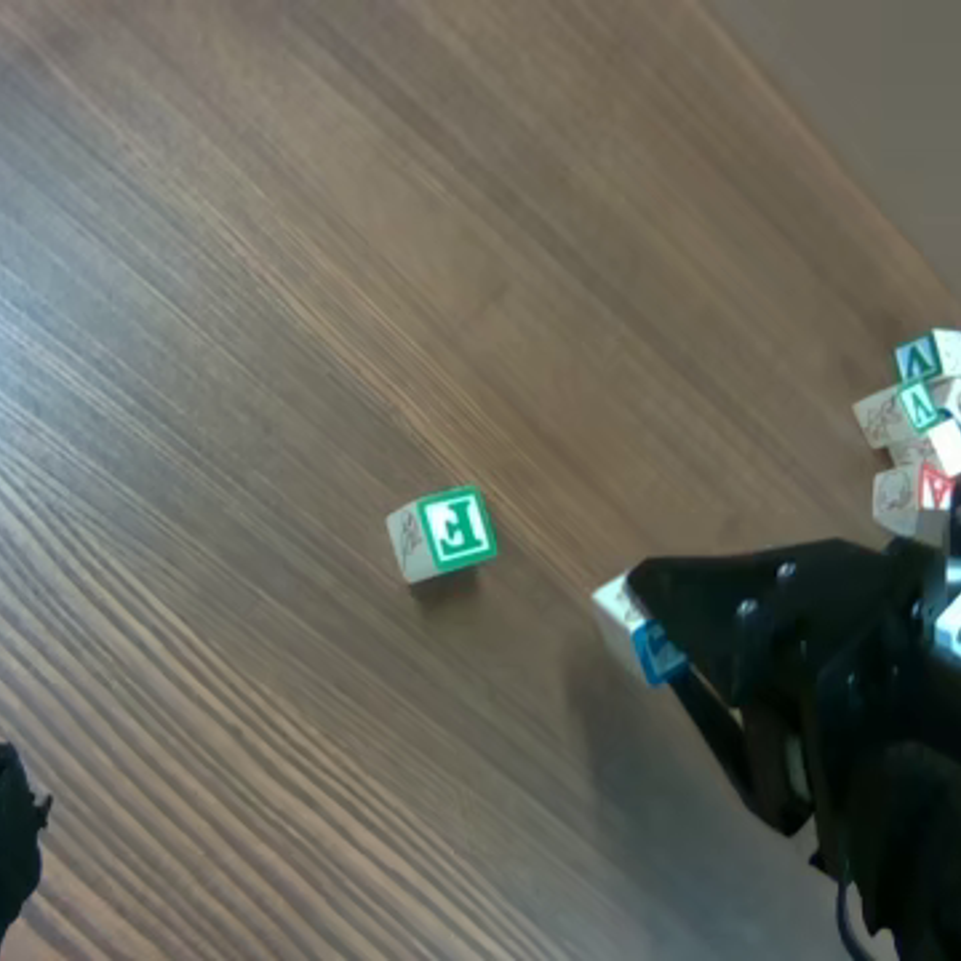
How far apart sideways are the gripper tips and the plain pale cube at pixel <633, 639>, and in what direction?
6.8 cm right.
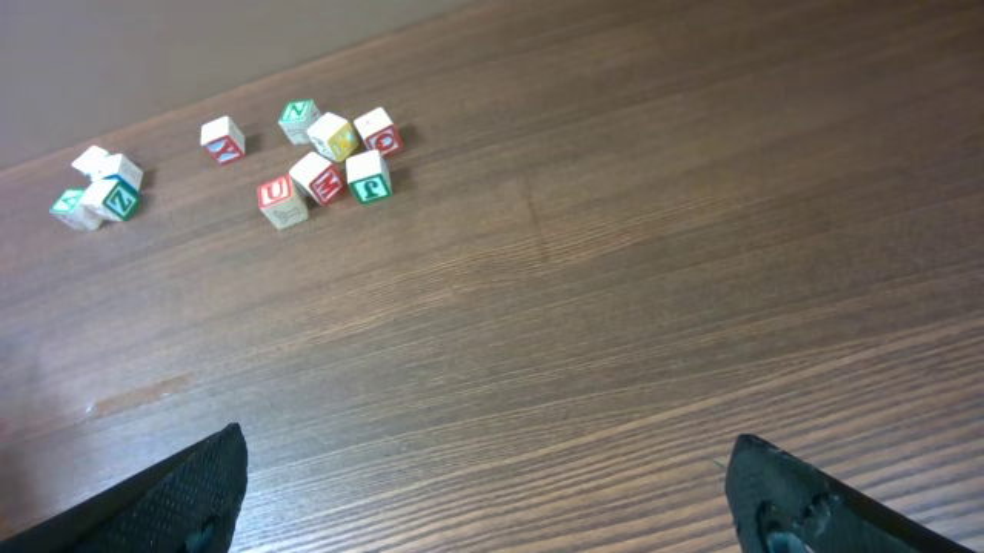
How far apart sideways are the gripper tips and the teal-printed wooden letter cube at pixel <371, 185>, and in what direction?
10.1 cm left.
